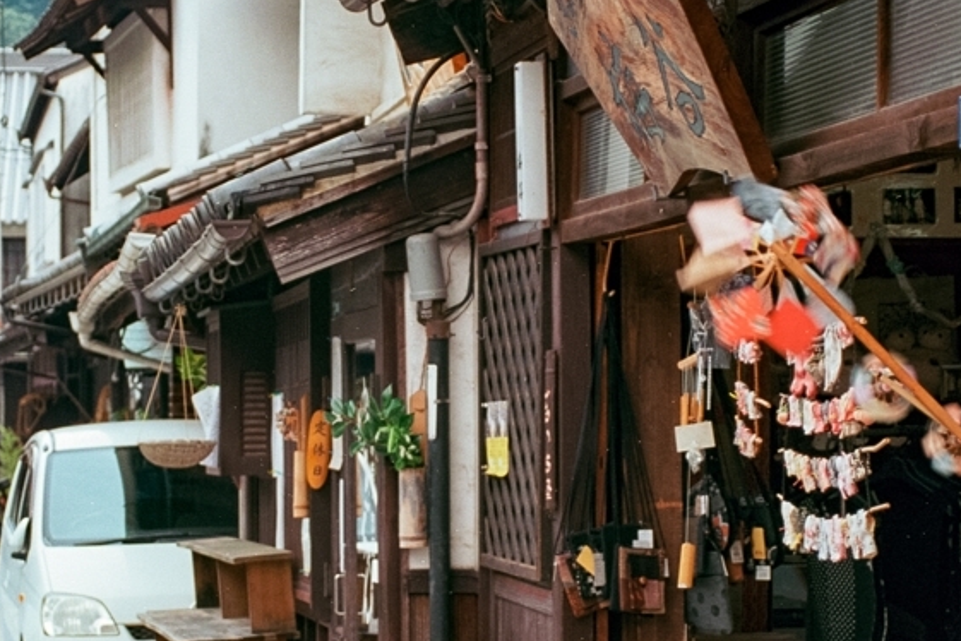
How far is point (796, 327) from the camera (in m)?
5.512
